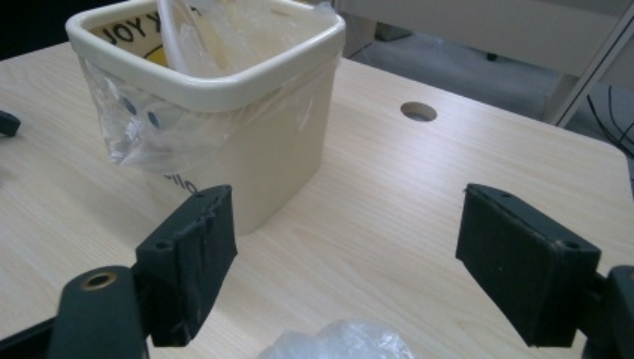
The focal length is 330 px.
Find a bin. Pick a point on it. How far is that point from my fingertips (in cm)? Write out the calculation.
Where the fingertips would meet: pixel (342, 198), depth ~ 11.2 cm
Bin: pixel (260, 157), depth ~ 23.4 cm
Ahead = object depth - fingertip depth = 23.4 - 11.2 = 12.2 cm
Right of the fingertips ~ -4.9 cm
Down from the fingertips ~ -2.2 cm
Straight-line distance = sqrt(ahead**2 + right**2 + down**2) = sqrt(12.2**2 + (-4.9)**2 + (-2.2)**2) = 13.3 cm
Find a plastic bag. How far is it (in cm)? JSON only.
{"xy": [353, 340], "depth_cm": 22.6}
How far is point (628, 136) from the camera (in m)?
1.536
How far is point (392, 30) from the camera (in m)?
2.227
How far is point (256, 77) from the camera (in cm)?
18.7
